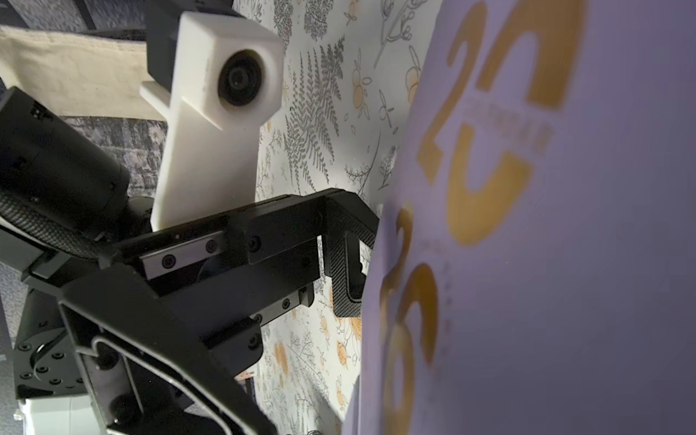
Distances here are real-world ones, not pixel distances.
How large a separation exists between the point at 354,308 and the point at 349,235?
0.036 meters

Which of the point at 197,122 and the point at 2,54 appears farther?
the point at 2,54

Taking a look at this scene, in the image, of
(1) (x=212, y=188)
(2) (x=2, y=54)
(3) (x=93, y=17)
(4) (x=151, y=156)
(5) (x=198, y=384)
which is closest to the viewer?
(5) (x=198, y=384)

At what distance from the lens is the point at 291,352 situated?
447 millimetres

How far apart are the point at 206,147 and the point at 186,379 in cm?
8.2

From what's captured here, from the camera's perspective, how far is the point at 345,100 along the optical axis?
235 millimetres

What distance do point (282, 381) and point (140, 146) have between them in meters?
0.378

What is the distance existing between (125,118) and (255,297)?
1.528 ft

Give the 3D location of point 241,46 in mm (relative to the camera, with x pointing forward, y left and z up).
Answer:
(125, 35, 51)

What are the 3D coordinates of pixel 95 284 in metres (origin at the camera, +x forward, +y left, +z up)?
(0.108, 0.076, -0.019)

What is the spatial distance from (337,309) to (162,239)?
98 mm

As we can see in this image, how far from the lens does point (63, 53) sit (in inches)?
18.02

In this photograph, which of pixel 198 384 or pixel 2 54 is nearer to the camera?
pixel 198 384

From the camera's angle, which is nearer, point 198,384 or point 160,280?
point 198,384

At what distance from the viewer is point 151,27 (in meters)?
0.134

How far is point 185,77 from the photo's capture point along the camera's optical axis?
12.4cm

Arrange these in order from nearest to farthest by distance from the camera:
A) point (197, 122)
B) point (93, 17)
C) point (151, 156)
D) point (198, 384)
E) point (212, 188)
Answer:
point (198, 384)
point (197, 122)
point (212, 188)
point (151, 156)
point (93, 17)

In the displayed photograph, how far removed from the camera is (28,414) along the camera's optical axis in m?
0.235

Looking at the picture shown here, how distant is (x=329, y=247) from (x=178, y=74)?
4.13 inches

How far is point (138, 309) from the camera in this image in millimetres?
105

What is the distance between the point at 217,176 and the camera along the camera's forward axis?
0.506 feet

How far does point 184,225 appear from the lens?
154 mm

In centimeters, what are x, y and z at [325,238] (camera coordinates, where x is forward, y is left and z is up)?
(20.0, 1.2, -1.1)
